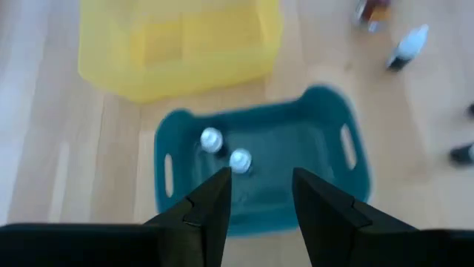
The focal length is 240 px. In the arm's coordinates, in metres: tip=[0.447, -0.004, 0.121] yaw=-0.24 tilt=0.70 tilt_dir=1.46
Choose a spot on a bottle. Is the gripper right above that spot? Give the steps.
Bottle: pixel (409, 48)
Where the gripper would land: (265, 200)
Gap right in the image ≈ 0.136 m
Gap up in the image ≈ 0.129 m
Image right, in the arm's axes = (cos(yaw), sin(yaw)) = (cos(-0.24), sin(-0.24)) = (0.971, -0.238)
Image up, in the arm's axes = (-sin(yaw), cos(yaw)) = (0.238, 0.971)
Move = gap right × image right + gap up × image up = 0.136 × (0.971, -0.238) + 0.129 × (0.238, 0.971) = (0.163, 0.093) m
Target = tip + move = (0.447, -0.004) + (0.163, 0.093) = (0.610, 0.089) m
Distance to move = √(0.163² + 0.093²) = 0.188 m
Lined up (within 0.02 m)? 0.188 ≥ 0.02, so no
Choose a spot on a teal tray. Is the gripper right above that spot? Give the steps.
Teal tray: pixel (286, 132)
Where the gripper would land: (265, 200)
Gap right in the image ≈ 0.023 m
Gap up in the image ≈ 0.065 m
Image right, in the arm's axes = (cos(yaw), sin(yaw)) = (cos(-0.24), sin(-0.24)) = (0.971, -0.238)
Image up, in the arm's axes = (-sin(yaw), cos(yaw)) = (0.238, 0.971)
Move = gap right × image right + gap up × image up = 0.023 × (0.971, -0.238) + 0.065 × (0.238, 0.971) = (0.038, 0.058) m
Target = tip + move = (0.447, -0.004) + (0.038, 0.058) = (0.485, 0.054) m
Distance to move = √(0.038² + 0.058²) = 0.069 m
Lined up (within 0.02 m)? 0.069 ≥ 0.02, so no
